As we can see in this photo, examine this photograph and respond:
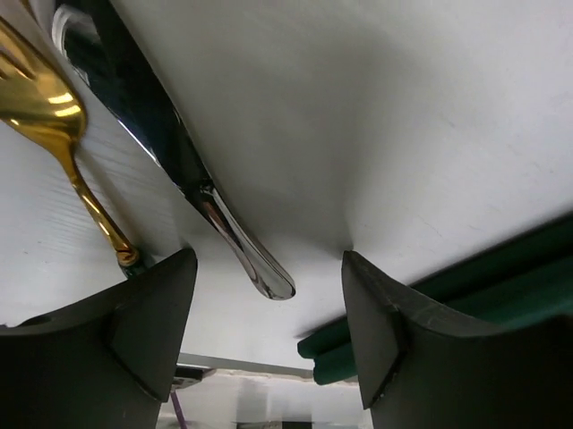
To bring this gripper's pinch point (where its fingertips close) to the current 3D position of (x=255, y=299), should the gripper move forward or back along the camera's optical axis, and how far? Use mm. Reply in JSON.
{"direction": "forward", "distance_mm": 43}

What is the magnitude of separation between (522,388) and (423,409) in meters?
0.031

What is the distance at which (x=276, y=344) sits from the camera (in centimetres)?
27.1

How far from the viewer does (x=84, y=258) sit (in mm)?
150

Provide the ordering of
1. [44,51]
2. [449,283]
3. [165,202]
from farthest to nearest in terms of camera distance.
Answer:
[449,283]
[165,202]
[44,51]

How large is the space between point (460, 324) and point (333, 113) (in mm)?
56

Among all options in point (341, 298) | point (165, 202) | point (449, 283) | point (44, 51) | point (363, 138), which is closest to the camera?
point (44, 51)

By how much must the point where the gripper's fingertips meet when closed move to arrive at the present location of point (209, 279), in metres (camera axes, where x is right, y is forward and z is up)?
(-0.029, 0.020, -0.013)

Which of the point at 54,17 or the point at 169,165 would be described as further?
the point at 169,165

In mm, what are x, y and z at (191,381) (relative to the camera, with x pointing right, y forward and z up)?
(-89, 352, -165)

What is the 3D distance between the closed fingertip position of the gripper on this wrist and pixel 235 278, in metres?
0.028

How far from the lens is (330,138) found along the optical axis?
0.096m

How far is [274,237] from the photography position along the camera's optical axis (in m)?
0.139

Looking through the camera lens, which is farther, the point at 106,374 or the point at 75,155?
the point at 75,155

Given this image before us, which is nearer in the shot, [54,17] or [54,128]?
[54,17]

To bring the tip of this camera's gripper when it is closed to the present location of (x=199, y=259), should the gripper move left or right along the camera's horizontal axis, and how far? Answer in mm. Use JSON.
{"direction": "left", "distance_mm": 30}

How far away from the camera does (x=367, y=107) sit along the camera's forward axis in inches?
3.45

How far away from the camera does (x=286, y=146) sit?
0.098 m

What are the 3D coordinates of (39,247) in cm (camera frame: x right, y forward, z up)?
(-9.7, 14.1, -1.2)

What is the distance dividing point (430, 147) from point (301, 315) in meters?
0.144

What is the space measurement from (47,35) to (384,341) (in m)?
0.100

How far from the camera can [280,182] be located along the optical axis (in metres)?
0.111

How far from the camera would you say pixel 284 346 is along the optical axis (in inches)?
10.81

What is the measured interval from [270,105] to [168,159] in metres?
0.033

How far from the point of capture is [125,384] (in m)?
0.084

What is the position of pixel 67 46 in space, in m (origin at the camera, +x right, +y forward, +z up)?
(-0.043, 0.071, 0.035)

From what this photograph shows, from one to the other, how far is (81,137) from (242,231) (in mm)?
60
